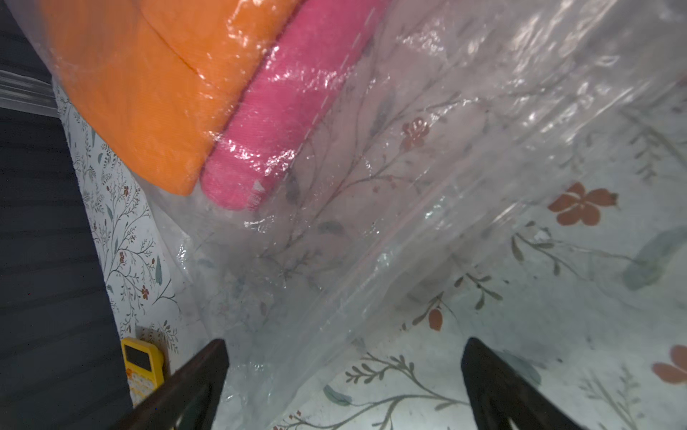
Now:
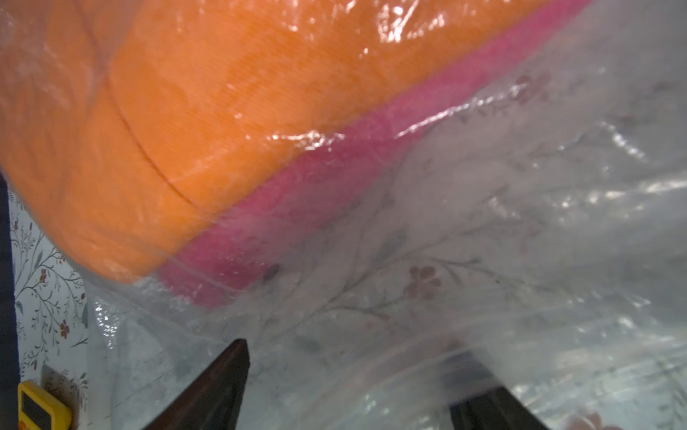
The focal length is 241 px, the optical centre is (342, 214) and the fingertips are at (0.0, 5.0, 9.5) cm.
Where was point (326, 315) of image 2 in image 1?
[342, 196]
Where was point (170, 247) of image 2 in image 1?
[209, 138]
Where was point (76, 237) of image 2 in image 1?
[144, 152]
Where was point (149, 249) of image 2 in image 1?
[195, 147]
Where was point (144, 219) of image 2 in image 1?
[187, 112]
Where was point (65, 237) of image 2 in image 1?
[137, 155]
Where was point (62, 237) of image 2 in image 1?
[135, 157]
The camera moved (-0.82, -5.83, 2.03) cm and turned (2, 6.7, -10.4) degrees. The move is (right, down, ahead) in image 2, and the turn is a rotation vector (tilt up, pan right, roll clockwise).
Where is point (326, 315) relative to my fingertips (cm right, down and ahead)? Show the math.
Match in image 1: (342, 196)
Lens distortion: small
With the camera's turn undone = (342, 196) rotated by (-2, -6.7, 10.4) degrees = (316, 202)
Disparity in y = 202 - 315 = -113 px
Pixels from centre = 202 - 214 = -12 px
Depth = (focal length · move down - pixels from centre · move ahead) / disparity = (241 · (-5.83) - (-12) · 2.03) / (-113) = (-1405.03 - (-24.36)) / (-113) = -1380.67 / (-113) = 12.2 cm
Right of the camera ≈ -0.9 cm
Down from the camera ≈ 4.9 cm
Offset = (right, down, depth) - fingertips = (-0.9, 4.9, 12.2) - (0.0, 5.0, 9.5) = (-0.9, -0.1, 2.7) cm
Between the fingers? no
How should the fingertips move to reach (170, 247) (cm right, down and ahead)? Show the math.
Match in image 1: (209, 138)
Lens distortion: small
With the camera's turn undone = (209, 138) rotated by (-2, -6.7, 10.4) degrees = (188, 115)
Disparity in y = 115 - 247 = -132 px
Pixels from centre = 115 - 214 = -99 px
Depth = (focal length · move down - pixels from centre · move ahead) / disparity = (241 · (-5.83) - (-99) · 2.03) / (-132) = (-1405.03 - (-200.97)) / (-132) = -1204.06 / (-132) = 9.1 cm
Right of the camera = (x - centre x) · depth / focal length = (170 - 342) · 9.1 / 241 = -6.5 cm
Down from the camera = (y - centre y) · depth / focal length = (247 - 214) · 9.1 / 241 = 1.2 cm
Offset = (right, down, depth) - fingertips = (-6.5, 1.2, 9.1) - (0.0, 5.0, 9.5) = (-6.5, -3.8, -0.4) cm
Between the fingers? no
